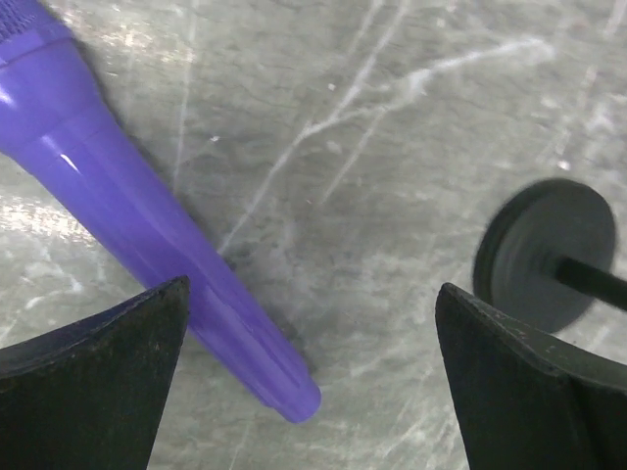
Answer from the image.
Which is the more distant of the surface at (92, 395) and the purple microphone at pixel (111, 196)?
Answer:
The purple microphone at pixel (111, 196).
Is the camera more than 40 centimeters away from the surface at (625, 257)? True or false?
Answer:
False.
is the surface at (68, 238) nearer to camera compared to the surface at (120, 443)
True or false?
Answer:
False.
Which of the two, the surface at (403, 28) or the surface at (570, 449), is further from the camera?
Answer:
The surface at (403, 28).
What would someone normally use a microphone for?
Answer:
Picking up or amplifying sound
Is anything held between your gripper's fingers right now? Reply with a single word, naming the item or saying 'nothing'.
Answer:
Nothing
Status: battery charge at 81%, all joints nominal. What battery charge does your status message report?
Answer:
81%
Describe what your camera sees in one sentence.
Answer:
A purple toy-like microphone lies on a grey, marble-patterned surface, with a black disc on a rod to the right and two dark gripper fingers at the bottom.
